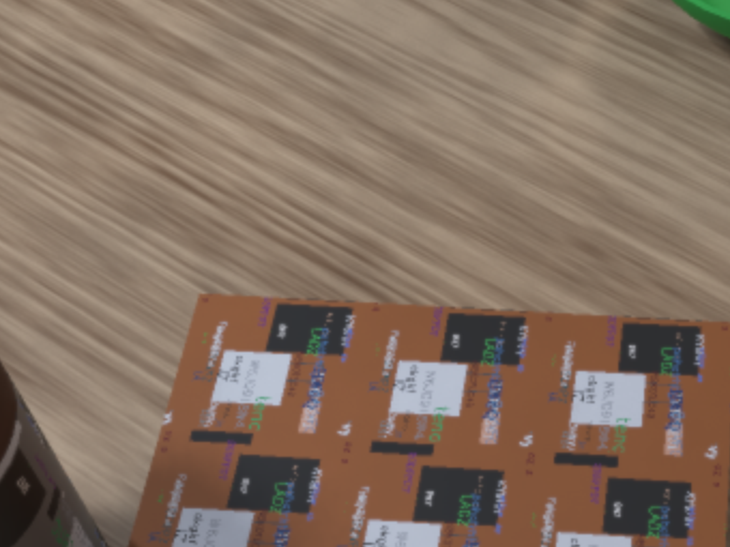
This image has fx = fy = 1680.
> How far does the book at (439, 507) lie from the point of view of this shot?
531 mm
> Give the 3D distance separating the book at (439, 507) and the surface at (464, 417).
34 mm
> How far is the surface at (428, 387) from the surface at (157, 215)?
156 mm
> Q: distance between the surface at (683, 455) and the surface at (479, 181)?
164 mm
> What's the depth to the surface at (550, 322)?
567 mm
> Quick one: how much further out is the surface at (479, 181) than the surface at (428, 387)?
91 mm
